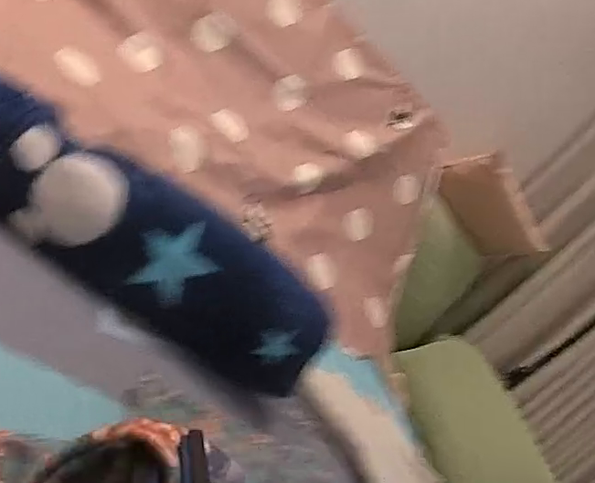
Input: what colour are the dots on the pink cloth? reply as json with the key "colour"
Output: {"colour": "white"}
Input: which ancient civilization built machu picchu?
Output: machu picchu was built by the inca.
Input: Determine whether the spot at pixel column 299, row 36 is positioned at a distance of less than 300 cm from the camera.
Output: yes
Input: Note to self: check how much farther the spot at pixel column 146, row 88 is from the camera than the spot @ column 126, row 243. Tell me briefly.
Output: Depth difference is 45.0 cm.
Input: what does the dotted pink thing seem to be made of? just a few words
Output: soft, wrinkled fabric
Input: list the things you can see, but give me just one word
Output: fabrics
